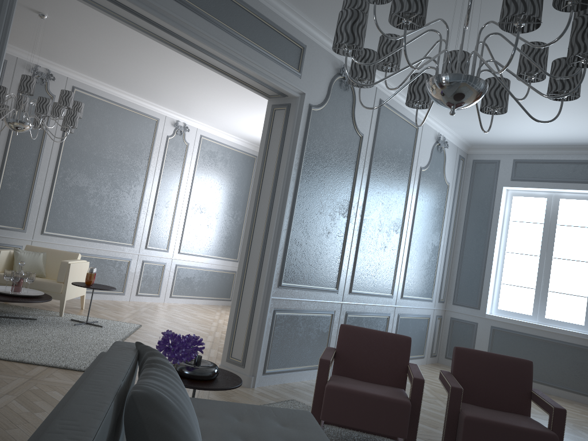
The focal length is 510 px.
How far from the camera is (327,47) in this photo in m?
4.07

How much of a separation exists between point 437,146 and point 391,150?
105 cm

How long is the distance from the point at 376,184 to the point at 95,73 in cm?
368

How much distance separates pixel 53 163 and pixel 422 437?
510 cm

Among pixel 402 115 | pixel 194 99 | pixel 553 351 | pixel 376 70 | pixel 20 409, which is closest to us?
pixel 20 409

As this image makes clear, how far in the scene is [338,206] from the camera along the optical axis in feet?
14.4

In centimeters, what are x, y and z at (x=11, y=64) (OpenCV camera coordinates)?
(-314, -164, 566)

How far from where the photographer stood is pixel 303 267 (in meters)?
4.07

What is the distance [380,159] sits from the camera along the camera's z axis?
16.0 ft

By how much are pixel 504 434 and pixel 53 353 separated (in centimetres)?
301

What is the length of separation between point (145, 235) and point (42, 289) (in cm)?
219

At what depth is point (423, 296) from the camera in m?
5.84

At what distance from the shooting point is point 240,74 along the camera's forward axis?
11.7 feet

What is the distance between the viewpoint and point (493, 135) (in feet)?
19.2

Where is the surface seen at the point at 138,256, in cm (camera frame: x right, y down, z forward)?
(-217, 63, 711)

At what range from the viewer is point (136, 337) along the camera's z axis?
4.77 metres

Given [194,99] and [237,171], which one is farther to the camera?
[237,171]

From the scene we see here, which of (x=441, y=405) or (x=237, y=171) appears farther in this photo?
(x=237, y=171)

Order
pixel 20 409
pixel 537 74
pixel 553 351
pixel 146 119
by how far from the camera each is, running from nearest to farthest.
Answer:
pixel 537 74
pixel 20 409
pixel 553 351
pixel 146 119

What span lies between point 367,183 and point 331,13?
1628 millimetres

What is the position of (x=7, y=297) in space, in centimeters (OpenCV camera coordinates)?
(-243, 73, 431)

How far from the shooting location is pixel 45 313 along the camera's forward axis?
5.08 m

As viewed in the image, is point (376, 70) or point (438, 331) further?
point (438, 331)
